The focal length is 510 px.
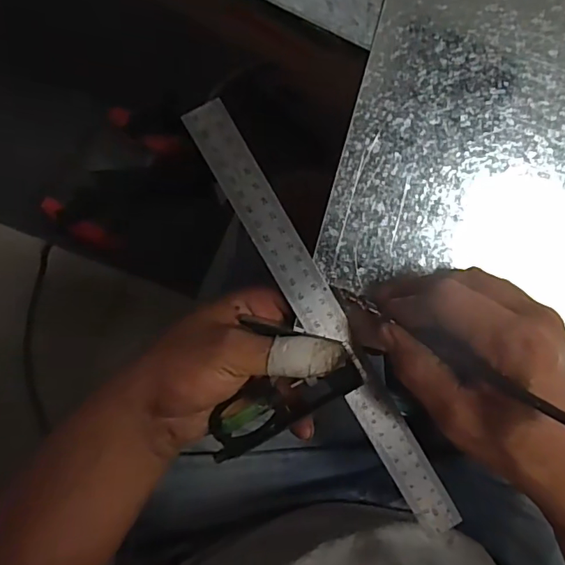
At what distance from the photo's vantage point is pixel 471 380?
238mm

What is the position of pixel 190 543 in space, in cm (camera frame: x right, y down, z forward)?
(-6.3, 19.9, 42.1)

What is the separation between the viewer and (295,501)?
0.421 m

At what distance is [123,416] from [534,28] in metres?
0.340

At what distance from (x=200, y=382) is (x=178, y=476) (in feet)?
0.552

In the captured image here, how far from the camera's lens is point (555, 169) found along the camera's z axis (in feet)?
0.968

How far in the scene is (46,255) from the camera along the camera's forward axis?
0.975m

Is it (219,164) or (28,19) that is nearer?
(219,164)

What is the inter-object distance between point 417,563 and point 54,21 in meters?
0.865

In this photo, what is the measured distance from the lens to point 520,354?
0.213 meters

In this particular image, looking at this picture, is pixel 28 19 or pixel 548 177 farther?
pixel 28 19

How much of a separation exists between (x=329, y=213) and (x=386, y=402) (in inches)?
4.90

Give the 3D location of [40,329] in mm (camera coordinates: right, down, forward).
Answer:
(-397, 79, 1007)

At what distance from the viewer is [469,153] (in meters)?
0.300

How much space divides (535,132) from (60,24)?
0.776 meters

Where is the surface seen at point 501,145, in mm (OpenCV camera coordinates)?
(140, -87, 298)

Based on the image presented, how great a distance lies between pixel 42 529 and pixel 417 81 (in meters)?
0.322

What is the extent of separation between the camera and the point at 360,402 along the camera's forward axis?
0.318 m

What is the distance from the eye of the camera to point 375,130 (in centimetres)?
30.4

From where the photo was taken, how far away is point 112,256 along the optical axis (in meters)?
0.950
